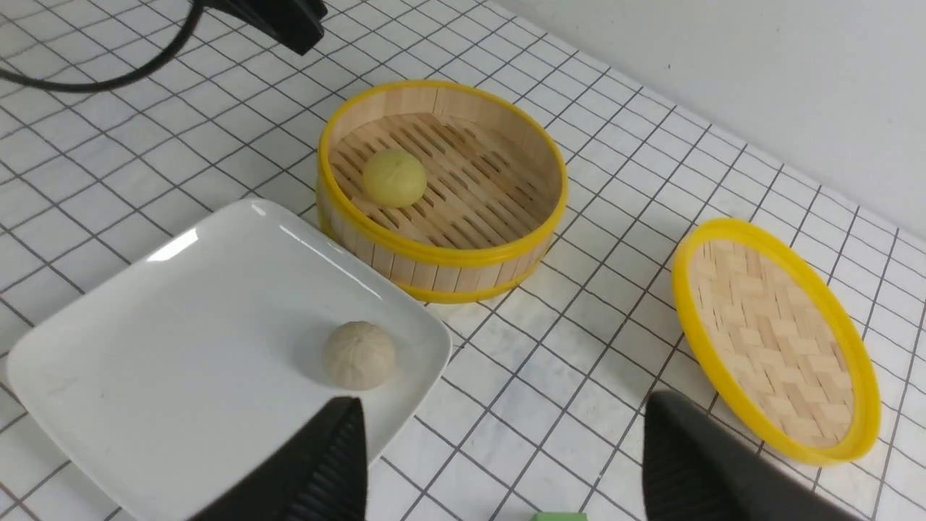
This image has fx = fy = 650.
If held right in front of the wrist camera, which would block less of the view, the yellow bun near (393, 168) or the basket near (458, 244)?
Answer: the yellow bun
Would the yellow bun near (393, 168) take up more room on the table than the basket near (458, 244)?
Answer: no
